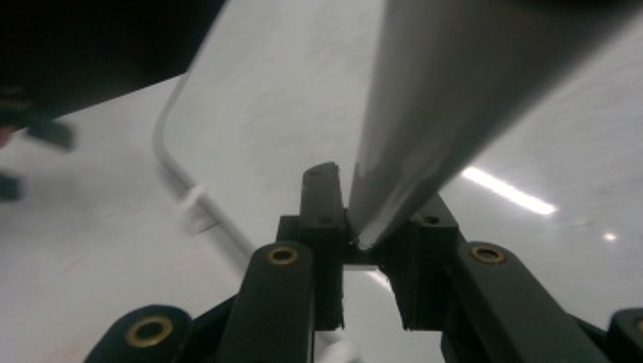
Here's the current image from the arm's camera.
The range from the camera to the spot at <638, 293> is 13.1 cm.
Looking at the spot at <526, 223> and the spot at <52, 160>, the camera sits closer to the spot at <526, 223>.
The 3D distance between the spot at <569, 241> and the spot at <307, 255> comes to 12.4 cm.
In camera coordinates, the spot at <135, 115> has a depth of 47.6 cm.
